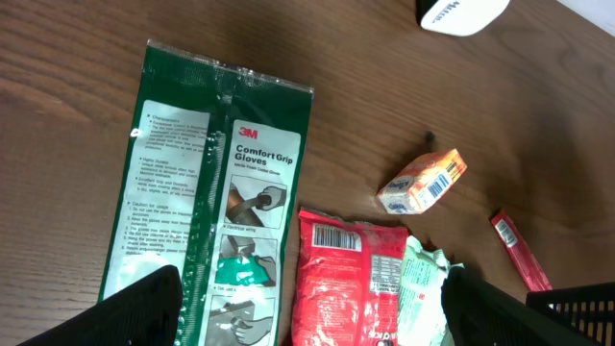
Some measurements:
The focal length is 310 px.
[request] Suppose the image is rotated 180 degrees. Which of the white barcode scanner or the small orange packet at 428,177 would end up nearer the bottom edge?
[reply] the white barcode scanner
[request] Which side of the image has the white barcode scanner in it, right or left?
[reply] right
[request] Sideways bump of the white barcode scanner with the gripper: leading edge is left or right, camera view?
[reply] right
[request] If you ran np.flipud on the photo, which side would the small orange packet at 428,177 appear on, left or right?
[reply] right
